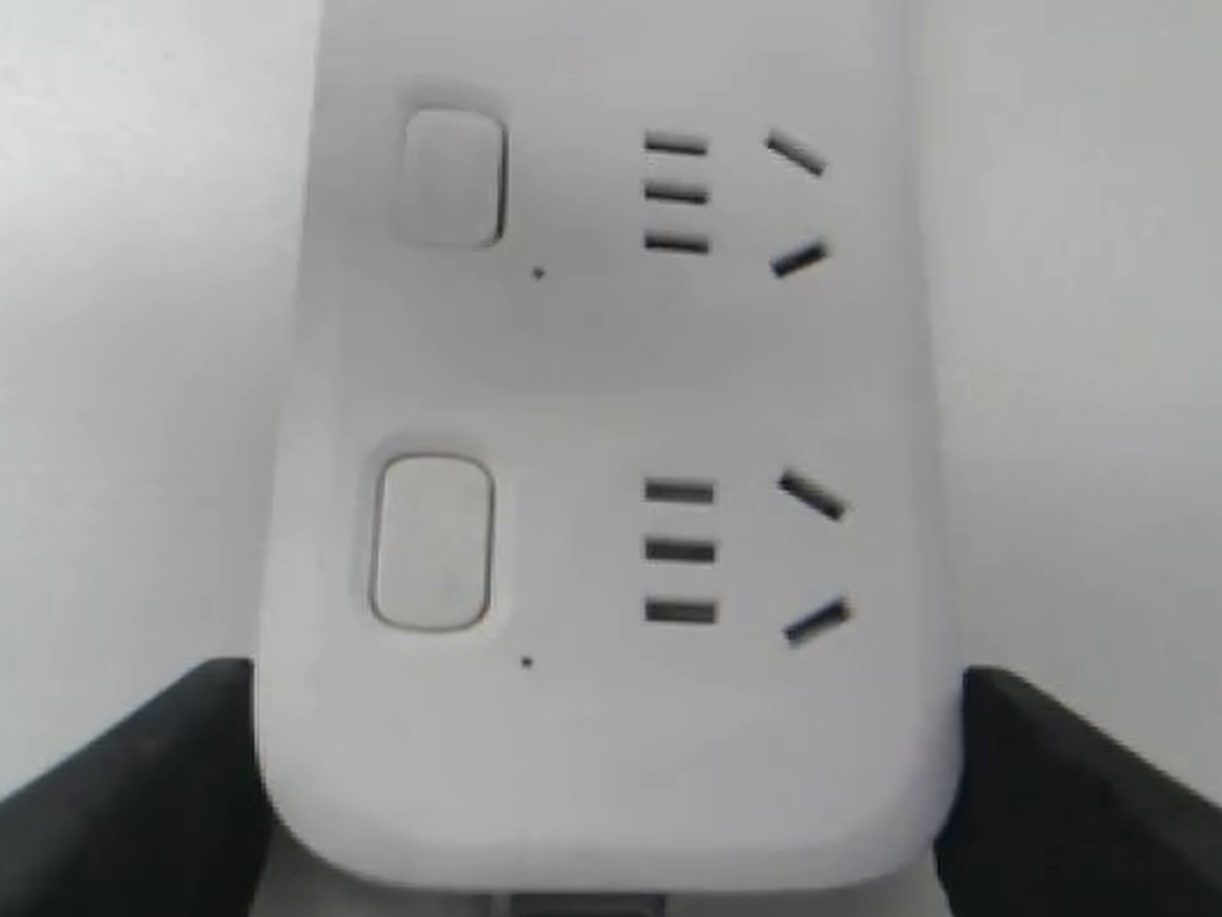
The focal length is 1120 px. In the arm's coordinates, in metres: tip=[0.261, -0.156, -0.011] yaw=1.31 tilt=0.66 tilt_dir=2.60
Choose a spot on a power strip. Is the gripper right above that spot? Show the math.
Power strip: pixel (604, 459)
Spot straight below the gripper: (614, 800)
Offset right in the picture ≈ -0.006 m
Offset up in the picture ≈ 0.030 m
Picture right, in the arm's axes = (cos(yaw), sin(yaw)) = (cos(1.31), sin(1.31)) = (0.258, 0.966)
Picture up, in the arm's axes = (-sin(yaw), cos(yaw)) = (-0.966, 0.258)
Move = offset right × picture right + offset up × picture up = -0.006 × (0.258, 0.966) + 0.030 × (-0.966, 0.258) = (-0.031, 0.002) m
Goal = tip + move = (0.261, -0.156) + (-0.031, 0.002) = (0.230, -0.154) m
Length of the move = √((-0.031)² + 0.002²) = 0.031 m
Lined up (within 0.02 m)? 0.031 ≥ 0.02, so no
